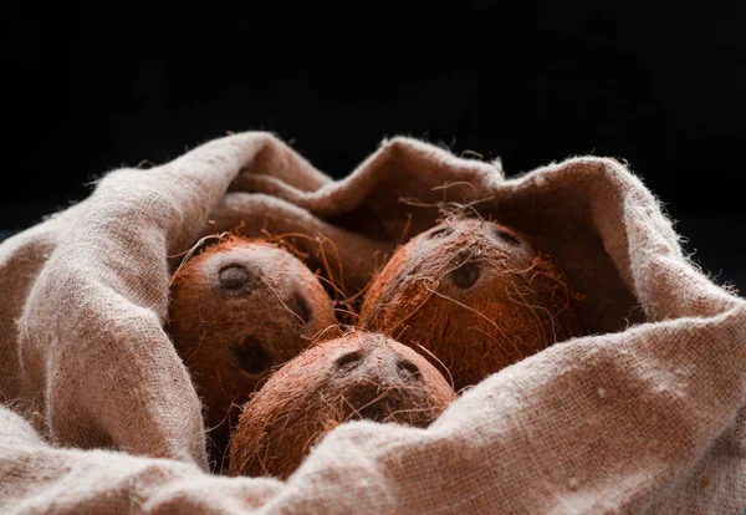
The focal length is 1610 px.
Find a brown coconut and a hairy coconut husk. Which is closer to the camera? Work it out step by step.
Brown coconut: pixel (333, 401), depth ≈ 74.7 cm
Hairy coconut husk: pixel (243, 321), depth ≈ 85.8 cm
Comparison: 74.7 < 85.8
Closer to the camera: brown coconut
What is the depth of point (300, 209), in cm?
100.9
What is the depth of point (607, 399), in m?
0.715
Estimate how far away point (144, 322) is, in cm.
77.4
